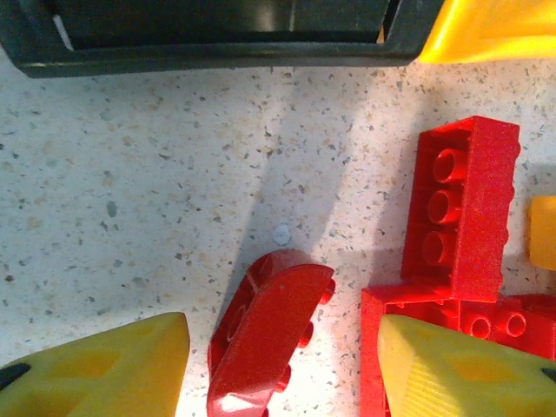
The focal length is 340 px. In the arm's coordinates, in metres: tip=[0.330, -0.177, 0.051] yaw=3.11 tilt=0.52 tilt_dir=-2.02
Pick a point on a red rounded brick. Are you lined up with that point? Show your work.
Red rounded brick: at (269, 339)
Where the gripper would land: (274, 318)
Error right in the picture: about -0.001 m
Error up in the picture: about -0.007 m
Picture right, in the arm's axes = (cos(yaw), sin(yaw)) = (cos(3.11), sin(3.11)) = (-1.000, 0.032)
Picture up, in the arm's axes = (-sin(yaw), cos(yaw)) = (-0.032, -1.000)
Move = error right * picture right + error up * picture up = -0.001 * (-1.000, 0.032) + (-0.007) * (-0.032, -1.000) = (0.001, 0.007) m
Goal = tip + move = (0.330, -0.177) + (0.001, 0.007) = (0.331, -0.170) m
Distance to move = sqrt(0.001^2 + 0.007^2) = 0.007 m
Lined up (within 0.02 m)? 0.007 < 0.02, so yes
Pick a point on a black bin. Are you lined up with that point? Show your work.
Black bin: at (217, 43)
Where the gripper would land: (274, 318)
Error right in the picture: about -0.018 m
Error up in the picture: about 0.082 m
Picture right, in the arm's axes = (cos(yaw), sin(yaw)) = (cos(3.11), sin(3.11)) = (-1.000, 0.032)
Picture up, in the arm's axes = (-sin(yaw), cos(yaw)) = (-0.032, -1.000)
Move = error right * picture right + error up * picture up = -0.018 * (-1.000, 0.032) + 0.082 * (-0.032, -1.000) = (0.015, -0.083) m
Goal = tip + move = (0.330, -0.177) + (0.015, -0.083) = (0.345, -0.260) m
Distance to move = sqrt(0.015^2 + (-0.083)^2) = 0.084 m
Lined up (within 0.02 m)? 0.084 >= 0.02, so no
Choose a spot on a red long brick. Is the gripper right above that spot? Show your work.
Red long brick: at (460, 208)
Where the gripper would land: (274, 318)
Error right in the picture: about 0.071 m
Error up in the picture: about 0.034 m
Picture right, in the arm's axes = (cos(yaw), sin(yaw)) = (cos(3.11), sin(3.11)) = (-1.000, 0.032)
Picture up, in the arm's axes = (-sin(yaw), cos(yaw)) = (-0.032, -1.000)
Move = error right * picture right + error up * picture up = 0.071 * (-1.000, 0.032) + 0.034 * (-0.032, -1.000) = (-0.072, -0.032) m
Goal = tip + move = (0.330, -0.177) + (-0.072, -0.032) = (0.258, -0.209) m
Distance to move = sqrt((-0.072)^2 + (-0.032)^2) = 0.079 m
Lined up (within 0.02 m)? 0.079 >= 0.02, so no
